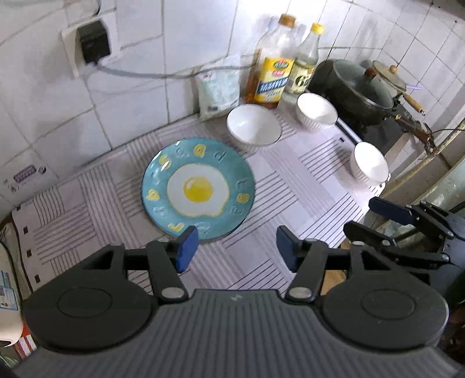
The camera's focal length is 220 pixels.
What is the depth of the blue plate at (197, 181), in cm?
39.9
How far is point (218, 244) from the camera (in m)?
0.376
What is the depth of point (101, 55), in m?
0.206
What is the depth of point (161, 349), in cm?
3.8
